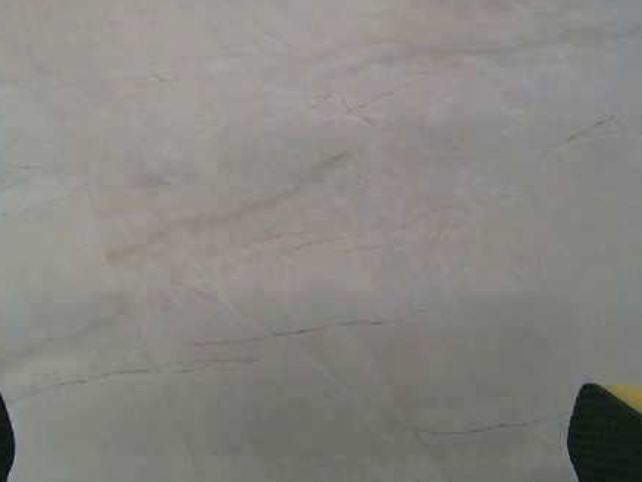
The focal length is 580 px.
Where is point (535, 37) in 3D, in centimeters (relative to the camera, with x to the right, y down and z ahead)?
(9.3, -8.8, 25.0)

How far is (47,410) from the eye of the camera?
16.8cm

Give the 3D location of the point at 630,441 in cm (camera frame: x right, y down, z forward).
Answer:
(4.2, 2.7, 8.3)

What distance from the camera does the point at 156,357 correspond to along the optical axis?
0.176m

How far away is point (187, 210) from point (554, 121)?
143 mm

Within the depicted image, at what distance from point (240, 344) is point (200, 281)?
0.027 m

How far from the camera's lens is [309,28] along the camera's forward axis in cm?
26.3

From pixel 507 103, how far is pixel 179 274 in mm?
142

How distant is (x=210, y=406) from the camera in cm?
16.7

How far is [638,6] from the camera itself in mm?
259

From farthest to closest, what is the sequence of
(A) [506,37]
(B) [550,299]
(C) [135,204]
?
1. (A) [506,37]
2. (C) [135,204]
3. (B) [550,299]

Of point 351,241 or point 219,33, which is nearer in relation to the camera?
point 351,241

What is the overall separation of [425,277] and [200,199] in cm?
8.5

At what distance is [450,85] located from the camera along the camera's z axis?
236mm

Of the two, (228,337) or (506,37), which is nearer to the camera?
(228,337)

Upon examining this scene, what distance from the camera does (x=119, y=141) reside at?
0.228 metres

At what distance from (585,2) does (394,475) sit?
225 millimetres

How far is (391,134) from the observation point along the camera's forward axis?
22.4 cm

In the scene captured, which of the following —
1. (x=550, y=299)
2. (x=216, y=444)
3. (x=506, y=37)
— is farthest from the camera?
(x=506, y=37)

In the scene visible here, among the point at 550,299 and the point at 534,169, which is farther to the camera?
the point at 534,169

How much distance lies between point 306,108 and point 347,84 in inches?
0.85

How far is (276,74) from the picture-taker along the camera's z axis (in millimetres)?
246

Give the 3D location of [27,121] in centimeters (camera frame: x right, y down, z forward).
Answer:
(-12.7, -5.2, 23.8)
